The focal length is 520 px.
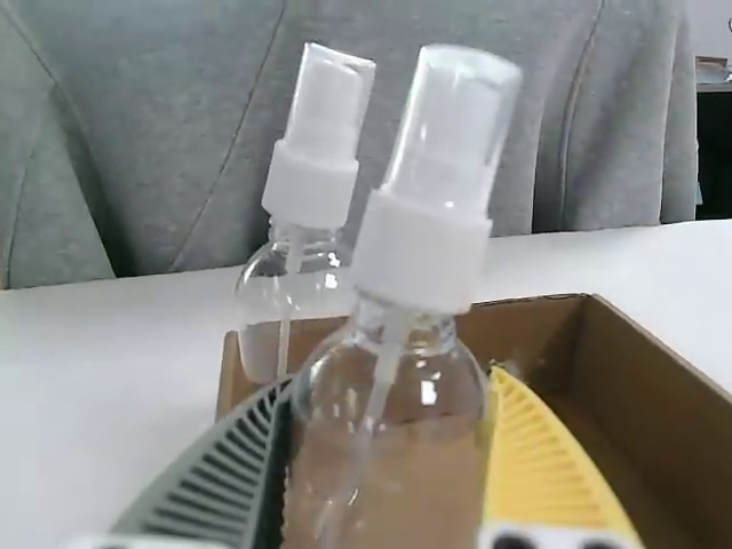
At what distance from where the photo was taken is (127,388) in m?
0.246

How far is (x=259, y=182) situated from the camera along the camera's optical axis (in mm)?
364

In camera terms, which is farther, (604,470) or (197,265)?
(197,265)

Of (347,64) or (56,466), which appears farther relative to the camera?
(56,466)

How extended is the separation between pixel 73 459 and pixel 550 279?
28.4 centimetres

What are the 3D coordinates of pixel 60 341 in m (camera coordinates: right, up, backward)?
(-0.167, -0.036, -0.282)

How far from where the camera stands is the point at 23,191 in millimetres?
323

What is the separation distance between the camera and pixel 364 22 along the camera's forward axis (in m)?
0.314

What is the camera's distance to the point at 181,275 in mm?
354

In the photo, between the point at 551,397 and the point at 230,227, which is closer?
the point at 551,397

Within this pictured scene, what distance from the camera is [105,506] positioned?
187 millimetres

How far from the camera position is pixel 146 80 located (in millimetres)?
324

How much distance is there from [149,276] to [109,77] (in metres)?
0.128

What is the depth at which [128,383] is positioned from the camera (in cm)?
25.0

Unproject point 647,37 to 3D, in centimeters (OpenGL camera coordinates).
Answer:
(20.2, 17.2, -37.2)

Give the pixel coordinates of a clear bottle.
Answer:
(383,390)

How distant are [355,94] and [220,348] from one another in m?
0.190

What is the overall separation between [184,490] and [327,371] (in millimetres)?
34
